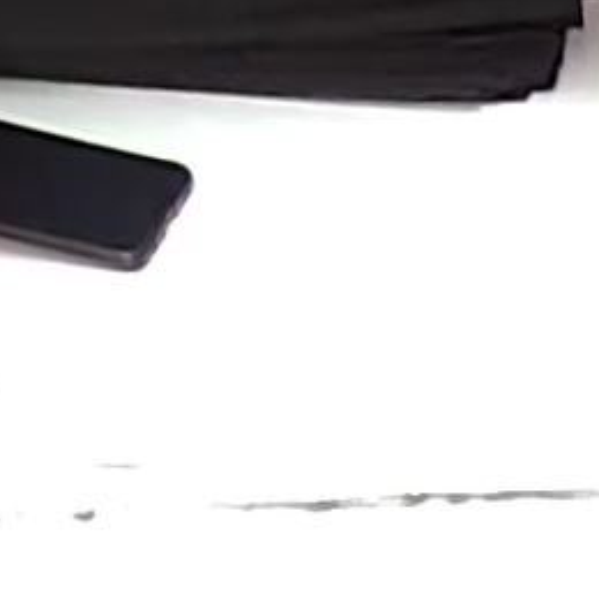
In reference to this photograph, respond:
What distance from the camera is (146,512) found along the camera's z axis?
1.831 ft

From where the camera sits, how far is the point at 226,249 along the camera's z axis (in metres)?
0.710

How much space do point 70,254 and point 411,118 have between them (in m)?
0.202

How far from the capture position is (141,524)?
0.555 meters

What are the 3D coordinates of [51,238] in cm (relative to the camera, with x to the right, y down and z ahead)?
(-11.0, -2.7, 68.3)

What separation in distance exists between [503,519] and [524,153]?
0.294 m

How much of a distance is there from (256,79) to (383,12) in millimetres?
84

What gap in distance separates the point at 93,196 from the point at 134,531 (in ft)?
0.658

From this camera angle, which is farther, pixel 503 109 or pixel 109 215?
pixel 503 109

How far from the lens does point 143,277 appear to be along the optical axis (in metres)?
0.683

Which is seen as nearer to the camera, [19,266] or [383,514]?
[383,514]

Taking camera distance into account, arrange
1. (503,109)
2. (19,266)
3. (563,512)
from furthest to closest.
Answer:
(503,109), (19,266), (563,512)

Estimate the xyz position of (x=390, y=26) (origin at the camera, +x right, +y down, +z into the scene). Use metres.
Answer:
(0.045, -0.135, 0.740)

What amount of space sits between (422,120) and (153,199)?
15.5cm

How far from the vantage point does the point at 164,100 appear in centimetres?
79.1

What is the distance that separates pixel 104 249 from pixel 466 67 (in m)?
0.212

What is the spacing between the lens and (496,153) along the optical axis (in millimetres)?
785

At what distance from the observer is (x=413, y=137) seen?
779 mm

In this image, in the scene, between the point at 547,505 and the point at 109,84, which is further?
the point at 109,84

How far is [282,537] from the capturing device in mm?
549

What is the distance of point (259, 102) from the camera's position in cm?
78.5

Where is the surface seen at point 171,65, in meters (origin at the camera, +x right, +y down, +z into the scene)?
(-0.064, -0.119, 0.780)

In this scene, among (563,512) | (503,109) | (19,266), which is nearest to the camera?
(563,512)
